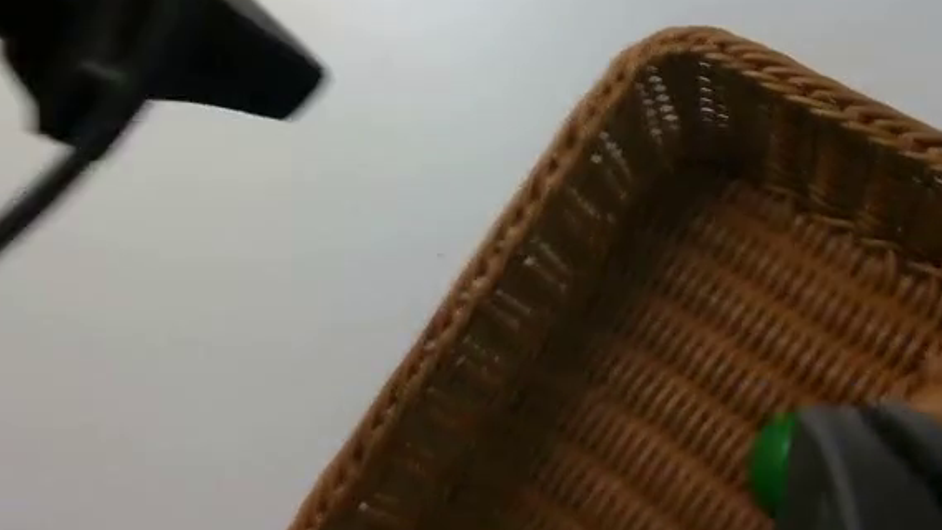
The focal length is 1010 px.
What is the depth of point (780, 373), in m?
0.419
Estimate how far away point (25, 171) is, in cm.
55.6
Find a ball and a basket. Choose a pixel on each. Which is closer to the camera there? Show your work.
Ball: pixel (770, 459), depth: about 38.6 cm
Basket: pixel (494, 325), depth: about 42.7 cm
Depths: 38.6 < 42.7
Answer: ball
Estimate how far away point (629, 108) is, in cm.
42.3
